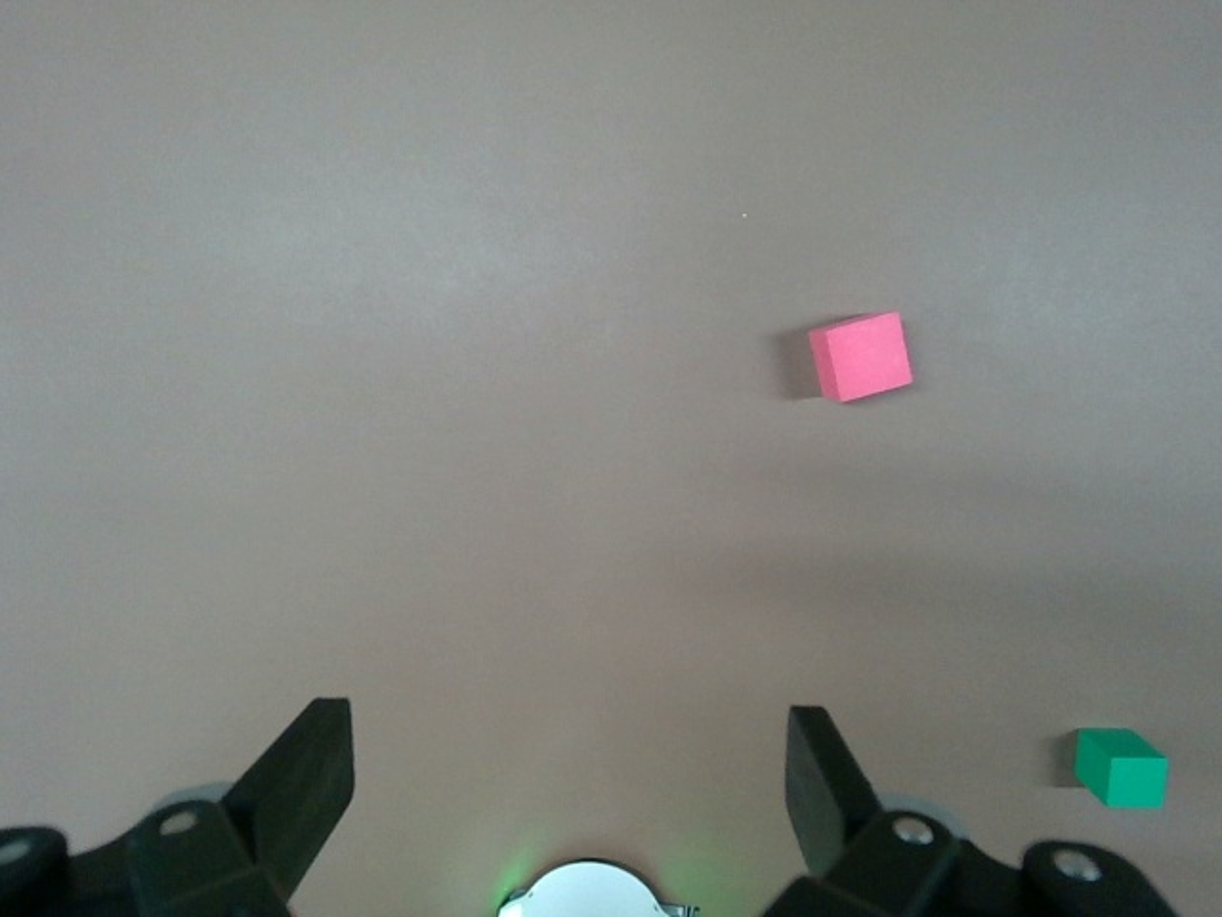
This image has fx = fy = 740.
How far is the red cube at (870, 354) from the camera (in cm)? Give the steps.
True size ≈ 7.2 cm
Edge pixels: (815, 367), (905, 347)
Size in the image = √((905 − 815)² + (367 − 347)²) = 92 px
Depth = focal length × true size ÷ size in the image = 740 × 7.2 ÷ 92 = 57.9 cm
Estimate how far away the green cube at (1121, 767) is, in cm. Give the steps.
True size ≈ 6.7 cm
Edge pixels: (1121, 730), (1121, 807)
Size in the image = 807 − 730 = 77 px
Depth = focal length × true size ÷ size in the image = 740 × 6.7 ÷ 77 = 64.4 cm
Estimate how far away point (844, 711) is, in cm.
70.6
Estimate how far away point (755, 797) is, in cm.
72.5
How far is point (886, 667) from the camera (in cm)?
69.7
